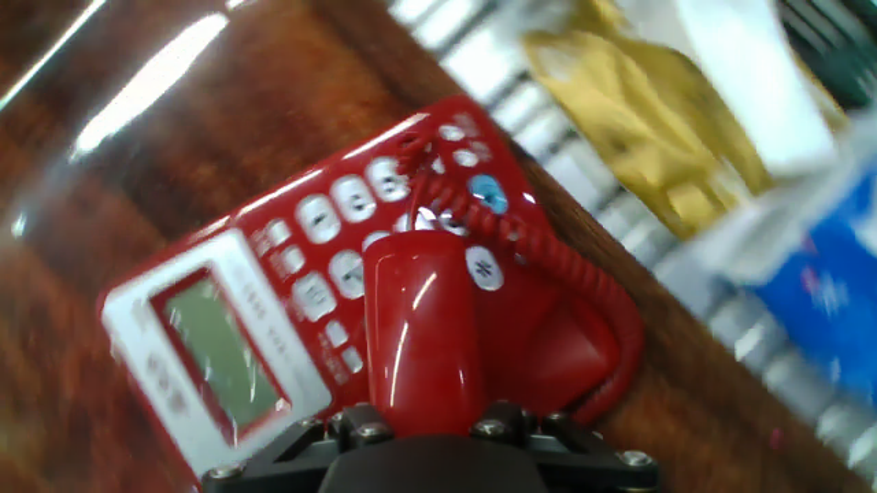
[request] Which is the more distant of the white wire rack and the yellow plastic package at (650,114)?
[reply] the white wire rack
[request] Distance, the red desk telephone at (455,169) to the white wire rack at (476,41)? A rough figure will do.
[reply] 0.08 metres
